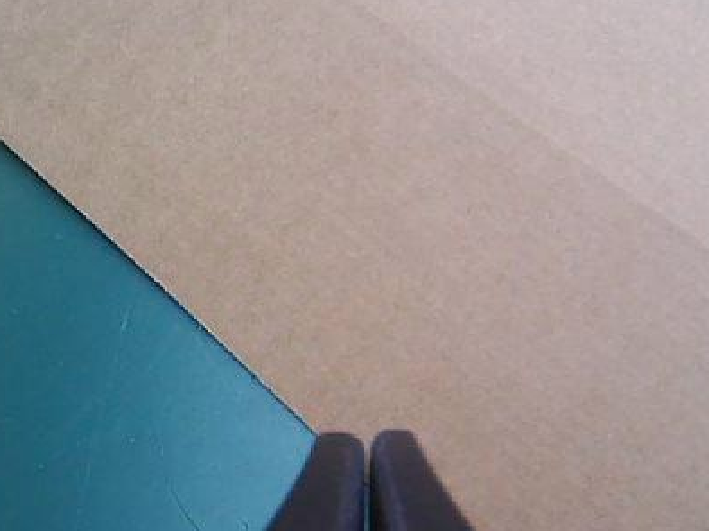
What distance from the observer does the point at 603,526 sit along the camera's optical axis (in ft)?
0.685

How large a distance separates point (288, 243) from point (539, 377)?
0.077 m

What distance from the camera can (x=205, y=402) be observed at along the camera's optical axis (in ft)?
0.796

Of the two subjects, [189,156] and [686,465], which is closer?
[686,465]

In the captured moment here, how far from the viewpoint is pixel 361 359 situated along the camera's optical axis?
23.1 centimetres

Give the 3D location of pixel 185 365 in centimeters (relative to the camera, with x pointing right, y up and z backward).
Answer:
(-4.7, -2.8, -24.5)

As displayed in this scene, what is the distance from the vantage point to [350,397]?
0.229 meters

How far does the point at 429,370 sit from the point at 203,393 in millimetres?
63

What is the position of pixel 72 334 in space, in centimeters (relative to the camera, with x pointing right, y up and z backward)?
(-7.9, -1.9, -24.9)

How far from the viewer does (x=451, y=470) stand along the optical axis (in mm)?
217

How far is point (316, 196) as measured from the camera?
247 millimetres

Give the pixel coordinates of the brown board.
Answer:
(530, 234)

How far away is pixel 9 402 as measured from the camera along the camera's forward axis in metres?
0.242

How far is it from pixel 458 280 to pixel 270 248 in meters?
0.053

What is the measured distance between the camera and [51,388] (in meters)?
0.243

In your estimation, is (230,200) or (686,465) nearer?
(686,465)

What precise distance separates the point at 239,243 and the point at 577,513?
0.114 metres
